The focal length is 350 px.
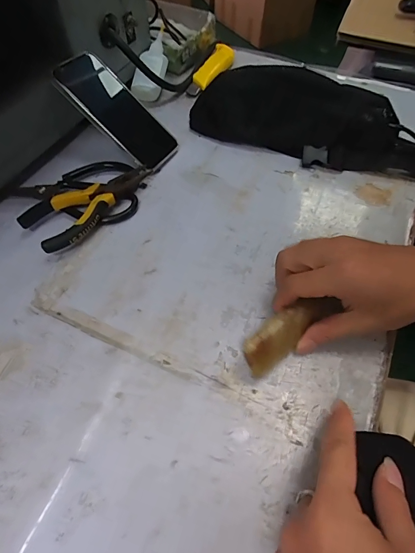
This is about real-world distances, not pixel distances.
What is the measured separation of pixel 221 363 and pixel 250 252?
13.4 centimetres

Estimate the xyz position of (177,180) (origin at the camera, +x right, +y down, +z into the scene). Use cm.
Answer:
(-3.9, -12.7, 46.1)

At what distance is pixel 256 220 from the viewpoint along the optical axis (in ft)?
1.362

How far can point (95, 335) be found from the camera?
33.3 centimetres

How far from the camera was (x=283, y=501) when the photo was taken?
0.257m

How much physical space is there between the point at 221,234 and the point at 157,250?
7.7cm

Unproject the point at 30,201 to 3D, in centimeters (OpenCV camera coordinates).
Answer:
(-21.8, -9.3, 42.6)

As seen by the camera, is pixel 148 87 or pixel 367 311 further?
pixel 148 87

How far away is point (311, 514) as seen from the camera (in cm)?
19.1

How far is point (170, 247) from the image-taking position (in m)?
0.394

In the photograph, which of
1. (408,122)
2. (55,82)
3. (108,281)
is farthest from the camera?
(408,122)

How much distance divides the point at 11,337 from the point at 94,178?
23.3cm

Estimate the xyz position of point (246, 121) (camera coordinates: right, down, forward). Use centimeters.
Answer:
(5.5, -21.8, 48.9)

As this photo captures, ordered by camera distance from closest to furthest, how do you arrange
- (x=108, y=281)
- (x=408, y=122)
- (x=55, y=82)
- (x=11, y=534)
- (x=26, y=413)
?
(x=11, y=534) < (x=26, y=413) < (x=108, y=281) < (x=55, y=82) < (x=408, y=122)

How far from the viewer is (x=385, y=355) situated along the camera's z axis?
1.048ft

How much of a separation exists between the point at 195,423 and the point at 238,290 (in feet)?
0.446

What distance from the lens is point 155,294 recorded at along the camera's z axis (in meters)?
0.356

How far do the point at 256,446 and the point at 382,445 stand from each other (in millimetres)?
95

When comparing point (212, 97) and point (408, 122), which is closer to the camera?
point (212, 97)

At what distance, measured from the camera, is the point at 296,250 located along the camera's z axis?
1.011ft

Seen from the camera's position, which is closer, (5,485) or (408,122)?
(5,485)

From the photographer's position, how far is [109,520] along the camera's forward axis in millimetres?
253

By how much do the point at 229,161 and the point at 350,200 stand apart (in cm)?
16.6
